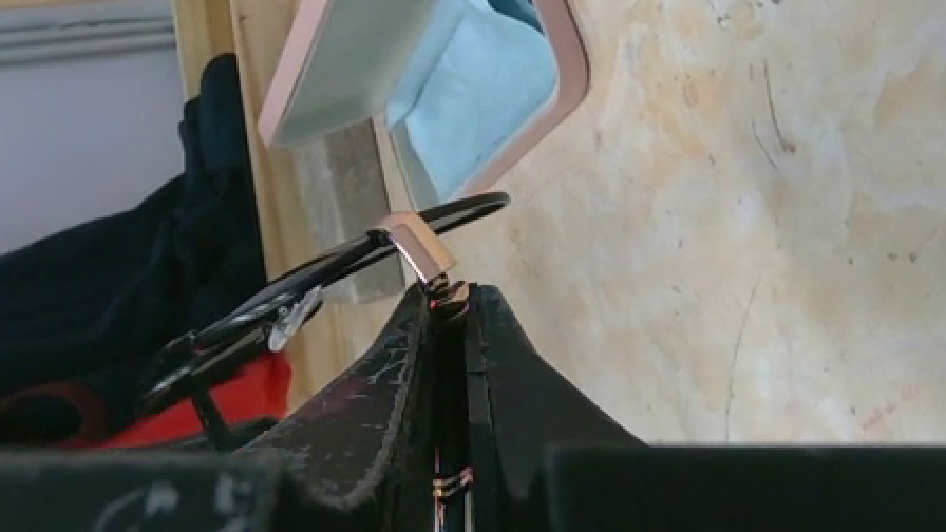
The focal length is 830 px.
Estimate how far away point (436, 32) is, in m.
0.353
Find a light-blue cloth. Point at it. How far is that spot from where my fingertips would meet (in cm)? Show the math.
Where the fingertips would meet: at (460, 296), depth ≈ 14.9 cm
Light-blue cloth: at (478, 81), depth ≈ 36.0 cm
Forward = object depth - fingertip depth = 36.0 - 14.9 = 21.1 cm
Right of the fingertips ≈ 0.2 cm
Down from the fingertips ≈ -6.5 cm
Total distance = √(forward² + right² + down²) = √(21.1² + 0.2² + (-6.5)²) = 22.1 cm
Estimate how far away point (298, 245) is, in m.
0.576
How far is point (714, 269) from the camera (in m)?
0.264
